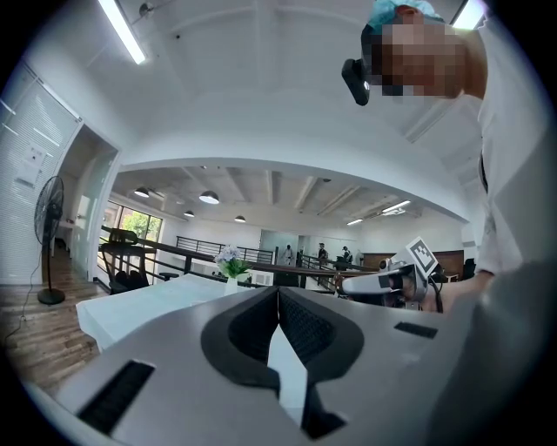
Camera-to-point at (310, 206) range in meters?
6.25 metres.
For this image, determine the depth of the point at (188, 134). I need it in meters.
1.57 metres.
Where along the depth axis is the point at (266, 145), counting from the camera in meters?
1.53 metres.
